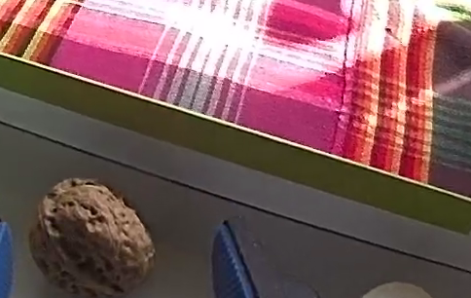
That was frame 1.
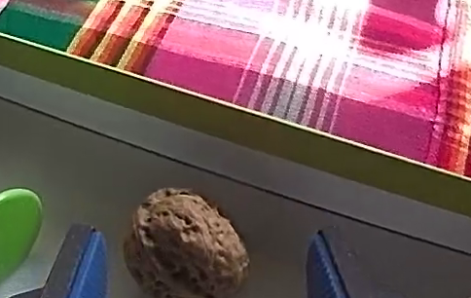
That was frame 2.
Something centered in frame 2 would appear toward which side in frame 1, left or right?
left
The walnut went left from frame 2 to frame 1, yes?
yes
